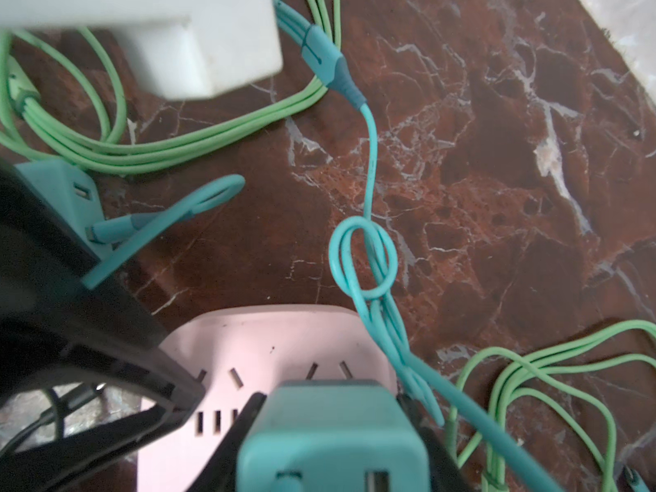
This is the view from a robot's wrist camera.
Question: Estimate, in the real 3D scene, the distance from pixel column 413, row 95 to pixel column 542, row 449. Spell it out.
Answer: Twenty-one centimetres.

Question: the camera and pixel column 408, row 253 less than 30 centimetres apart?
Answer: Yes.

Question: Answer this for the image: pixel column 563, row 231 closer to the camera than pixel column 95, row 199?
Answer: No.

Question: Which is at less depth: pixel column 542, row 449 or pixel column 67, row 113?
Answer: Pixel column 67, row 113.

